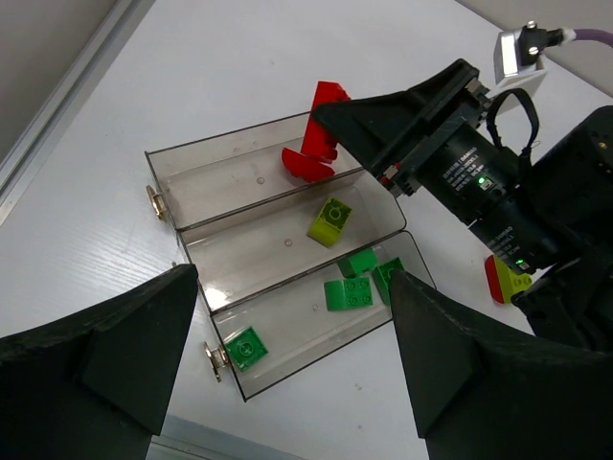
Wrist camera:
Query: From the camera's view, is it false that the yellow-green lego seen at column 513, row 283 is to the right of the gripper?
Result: No
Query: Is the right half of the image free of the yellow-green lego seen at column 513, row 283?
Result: No
